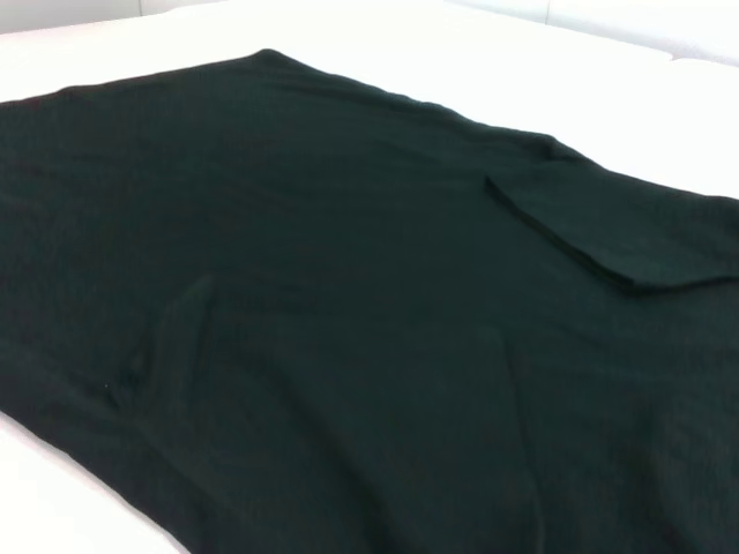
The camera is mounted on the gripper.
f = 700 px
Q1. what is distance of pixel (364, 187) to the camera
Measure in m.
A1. 0.533 metres

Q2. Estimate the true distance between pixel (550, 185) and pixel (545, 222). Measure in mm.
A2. 61 millimetres

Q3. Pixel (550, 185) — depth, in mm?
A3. 537 millimetres

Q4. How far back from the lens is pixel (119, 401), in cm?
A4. 31.8 centimetres

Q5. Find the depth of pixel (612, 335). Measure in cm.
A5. 37.8 centimetres

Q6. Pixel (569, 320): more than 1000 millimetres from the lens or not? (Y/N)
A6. N

